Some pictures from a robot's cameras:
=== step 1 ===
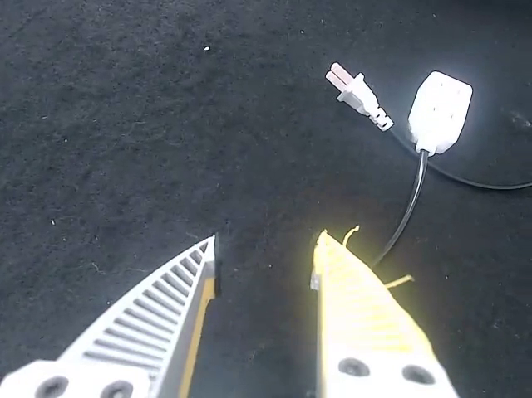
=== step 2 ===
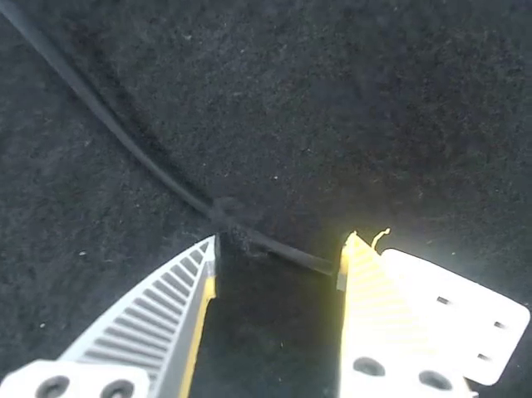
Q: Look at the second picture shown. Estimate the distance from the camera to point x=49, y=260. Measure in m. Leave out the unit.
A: 0.122
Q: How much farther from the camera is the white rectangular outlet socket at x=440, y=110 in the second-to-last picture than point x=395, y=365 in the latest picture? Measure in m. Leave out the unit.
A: 0.174
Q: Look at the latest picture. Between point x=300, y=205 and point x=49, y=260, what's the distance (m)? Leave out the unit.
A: 0.084
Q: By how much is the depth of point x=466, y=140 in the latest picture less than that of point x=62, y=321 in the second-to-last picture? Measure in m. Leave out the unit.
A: 0.041
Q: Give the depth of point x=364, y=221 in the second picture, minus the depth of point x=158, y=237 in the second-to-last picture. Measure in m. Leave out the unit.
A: -0.068
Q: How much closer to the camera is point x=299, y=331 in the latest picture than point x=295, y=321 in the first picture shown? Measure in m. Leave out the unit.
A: 0.057
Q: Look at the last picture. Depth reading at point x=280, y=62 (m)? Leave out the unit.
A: 0.125
